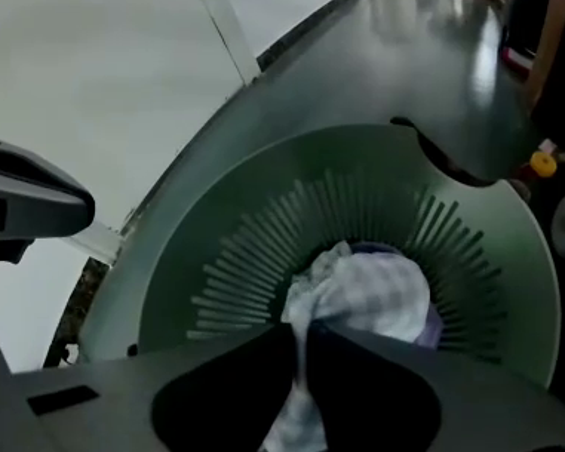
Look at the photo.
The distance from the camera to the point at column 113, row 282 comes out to 67.9cm.
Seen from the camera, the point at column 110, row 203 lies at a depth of 69.3cm.
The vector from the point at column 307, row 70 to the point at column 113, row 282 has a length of 117.1cm.
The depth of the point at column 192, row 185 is 74.8cm.
